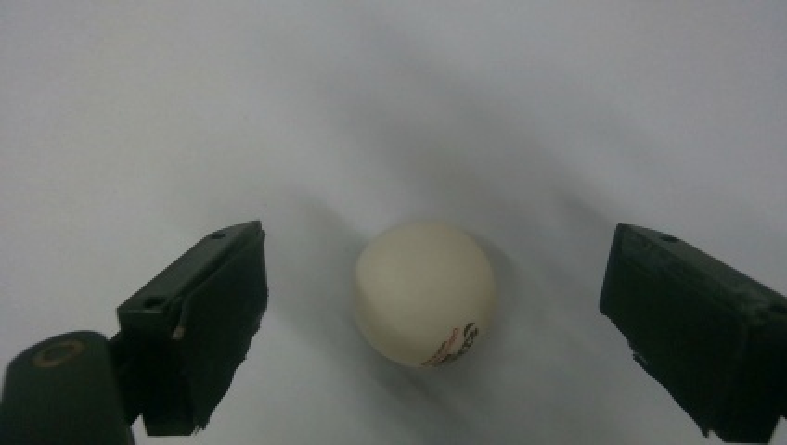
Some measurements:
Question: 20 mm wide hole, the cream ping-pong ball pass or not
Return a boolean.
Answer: false

